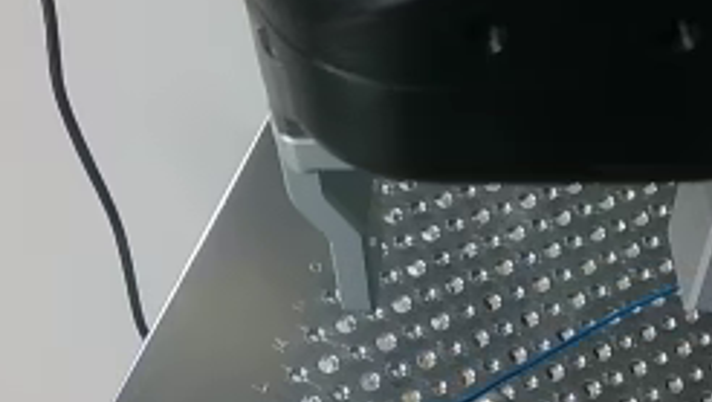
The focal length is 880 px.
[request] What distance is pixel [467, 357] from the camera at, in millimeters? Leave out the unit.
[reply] 399
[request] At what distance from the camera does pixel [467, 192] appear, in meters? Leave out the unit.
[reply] 0.435
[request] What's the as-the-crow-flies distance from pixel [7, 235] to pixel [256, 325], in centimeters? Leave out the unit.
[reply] 64.6
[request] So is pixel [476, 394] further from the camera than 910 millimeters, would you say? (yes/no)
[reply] no
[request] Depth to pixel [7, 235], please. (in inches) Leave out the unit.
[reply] 37.6
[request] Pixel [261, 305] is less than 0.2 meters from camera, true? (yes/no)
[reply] no
